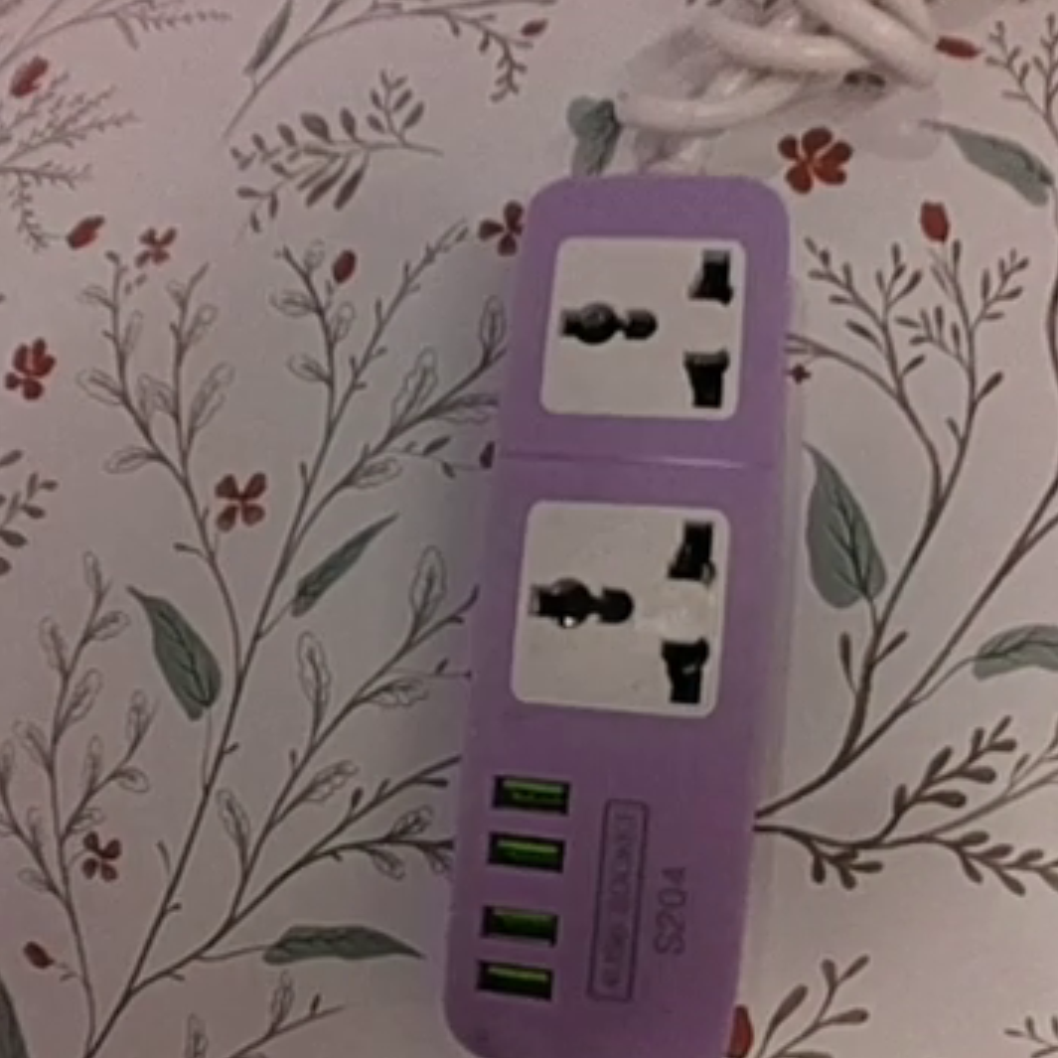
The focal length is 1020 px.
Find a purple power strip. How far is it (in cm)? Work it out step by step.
Location: (627, 639)
Edges: (479, 612), (782, 639)
Span in pixels = √((782 − 479)² + (639 − 612)²) = 304 px
Actual span ≈ 5.0 cm
Distance from the camera = focal length × actual span ÷ span in pixels = 1020 × 5.0 ÷ 304 = 16.8 cm
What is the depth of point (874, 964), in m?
0.181
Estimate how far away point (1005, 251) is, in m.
0.192
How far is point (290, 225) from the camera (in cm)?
21.9
